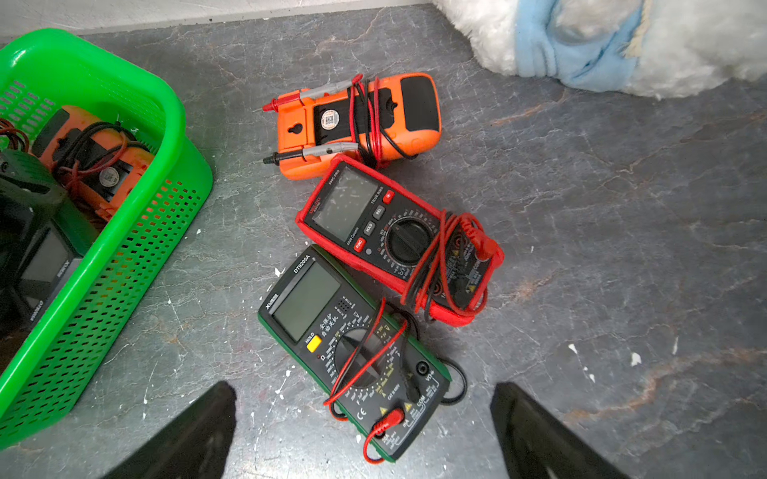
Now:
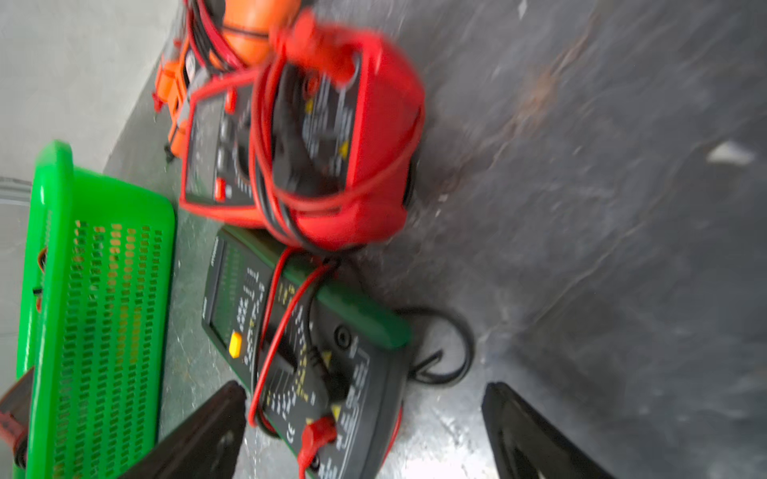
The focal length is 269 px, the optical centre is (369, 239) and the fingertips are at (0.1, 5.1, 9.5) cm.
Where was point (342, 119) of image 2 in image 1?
[475, 273]
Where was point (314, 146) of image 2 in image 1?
[455, 274]
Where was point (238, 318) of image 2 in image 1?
[322, 326]
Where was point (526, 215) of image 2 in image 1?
[507, 337]
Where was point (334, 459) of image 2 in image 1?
[398, 432]
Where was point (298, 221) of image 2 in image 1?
[432, 307]
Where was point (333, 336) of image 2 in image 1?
[415, 366]
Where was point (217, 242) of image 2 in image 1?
[306, 257]
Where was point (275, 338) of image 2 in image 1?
[375, 356]
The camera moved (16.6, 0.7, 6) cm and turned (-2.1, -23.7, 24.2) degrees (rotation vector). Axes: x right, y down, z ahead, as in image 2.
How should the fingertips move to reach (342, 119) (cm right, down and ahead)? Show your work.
Match in image 1: (475, 273)
Lens distortion: small
With the camera's turn undone = (475, 273) rotated by (2.1, 23.7, -24.2) degrees = (641, 183)
Shift in x = 641 - 342 = 299 px
Pixels from centre = 641 - 369 = 272 px
Depth = (focal length * move right - pixels from centre * move ahead) / shift = (269 * 16.6 - 272 * 6) / 299 = (4465.4 - 1632) / 299 = 2833.4 / 299 = 9.5 cm
Right of the camera ≈ -1.0 cm
Down from the camera ≈ -4.0 cm
Offset = (right, down, depth) - fingertips = (-1.0, -4.0, 9.5) - (0.1, 5.1, 9.5) = (-1.1, -9.1, 0.0) cm
Between the fingers? no
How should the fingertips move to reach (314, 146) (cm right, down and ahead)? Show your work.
Match in image 1: (455, 274)
Lens distortion: small
With the camera's turn undone = (455, 274) rotated by (2.1, 23.7, -24.2) degrees = (610, 196)
Shift in x = 610 - 314 = 296 px
Pixels from centre = 610 - 369 = 241 px
Depth = (focal length * move right - pixels from centre * move ahead) / shift = (269 * 16.6 - 241 * 6) / 296 = (4465.4 - 1446) / 296 = 3019.4 / 296 = 10.2 cm
Right of the camera ≈ -2.1 cm
Down from the camera ≈ -3.3 cm
Offset = (right, down, depth) - fingertips = (-2.1, -3.3, 10.2) - (0.1, 5.1, 9.5) = (-2.2, -8.4, 0.7) cm
Between the fingers? no
